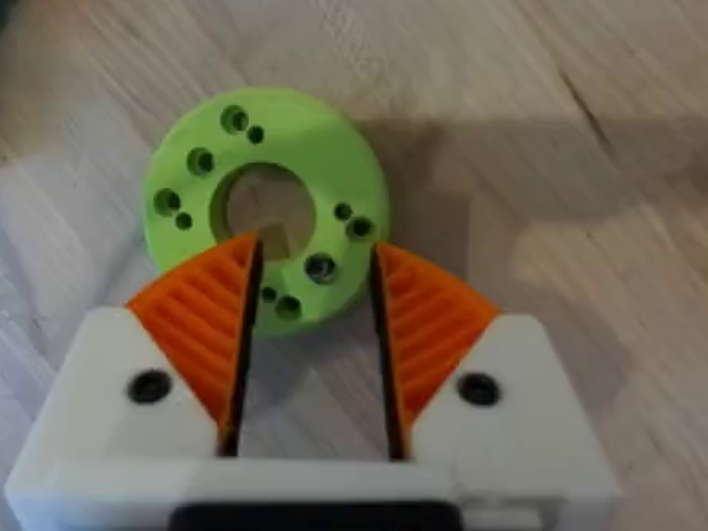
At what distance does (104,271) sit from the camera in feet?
0.745

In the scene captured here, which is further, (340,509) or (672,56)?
(672,56)

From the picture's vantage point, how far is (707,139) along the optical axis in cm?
21.5

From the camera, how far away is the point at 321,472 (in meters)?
0.103

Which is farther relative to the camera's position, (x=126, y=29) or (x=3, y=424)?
(x=3, y=424)

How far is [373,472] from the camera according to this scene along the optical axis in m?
0.104

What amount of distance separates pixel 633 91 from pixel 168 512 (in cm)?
20.1

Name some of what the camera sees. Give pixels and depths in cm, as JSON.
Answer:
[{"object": "disc", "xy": [260, 195], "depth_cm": 21.8}]

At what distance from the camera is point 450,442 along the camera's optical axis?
115mm

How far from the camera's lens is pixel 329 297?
0.210 metres

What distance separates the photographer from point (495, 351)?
13.7 centimetres

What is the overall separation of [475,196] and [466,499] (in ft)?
0.440

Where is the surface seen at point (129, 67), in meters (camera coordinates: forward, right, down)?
(0.213, -0.085, -0.075)

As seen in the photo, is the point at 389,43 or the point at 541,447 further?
the point at 389,43

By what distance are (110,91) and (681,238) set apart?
21.8 cm

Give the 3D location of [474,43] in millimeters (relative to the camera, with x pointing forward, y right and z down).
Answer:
(210, 42, -79)

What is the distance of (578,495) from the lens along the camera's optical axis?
0.107 metres

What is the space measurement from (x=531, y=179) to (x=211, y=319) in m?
0.132
